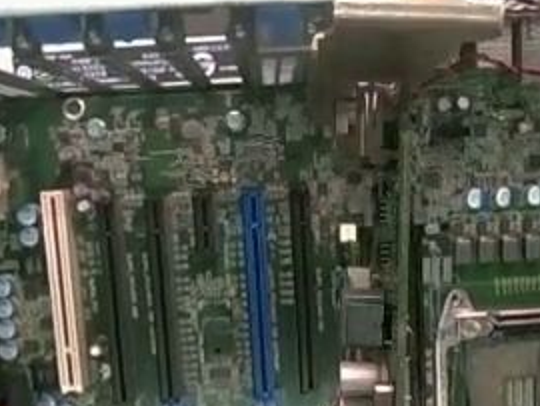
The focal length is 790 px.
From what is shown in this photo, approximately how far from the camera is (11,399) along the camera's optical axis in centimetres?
32.5

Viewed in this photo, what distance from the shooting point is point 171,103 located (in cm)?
34.1

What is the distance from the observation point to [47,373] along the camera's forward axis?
34.2cm

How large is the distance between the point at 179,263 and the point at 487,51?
15.4 centimetres

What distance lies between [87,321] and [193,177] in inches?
3.05

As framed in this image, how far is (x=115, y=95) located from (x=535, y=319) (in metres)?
0.206

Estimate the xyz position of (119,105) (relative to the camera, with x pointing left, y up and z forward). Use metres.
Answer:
(0.063, 0.040, 0.341)

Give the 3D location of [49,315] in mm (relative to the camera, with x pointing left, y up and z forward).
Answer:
(95, -49, 343)

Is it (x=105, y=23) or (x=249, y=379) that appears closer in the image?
(x=105, y=23)

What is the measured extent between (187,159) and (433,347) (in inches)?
5.32

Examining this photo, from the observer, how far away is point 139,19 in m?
0.222

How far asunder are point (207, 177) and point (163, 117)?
0.101 feet

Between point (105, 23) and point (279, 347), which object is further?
point (279, 347)

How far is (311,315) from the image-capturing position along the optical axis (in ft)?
1.122

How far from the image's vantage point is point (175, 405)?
13.56 inches

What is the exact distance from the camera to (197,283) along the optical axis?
34.3 centimetres

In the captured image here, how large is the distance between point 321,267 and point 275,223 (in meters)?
0.028

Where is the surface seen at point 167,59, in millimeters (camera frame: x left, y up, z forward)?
(32, 45, 258)

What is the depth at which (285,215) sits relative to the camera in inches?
13.42

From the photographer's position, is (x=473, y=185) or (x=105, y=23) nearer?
(x=105, y=23)

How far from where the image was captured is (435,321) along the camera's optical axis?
0.343 metres
